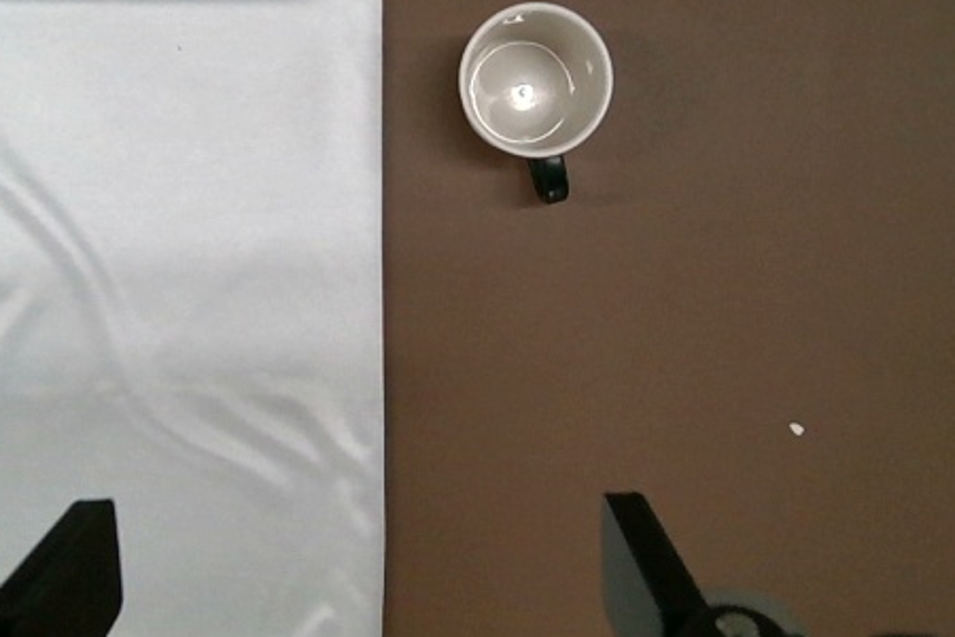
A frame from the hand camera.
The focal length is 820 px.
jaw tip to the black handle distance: 433 mm
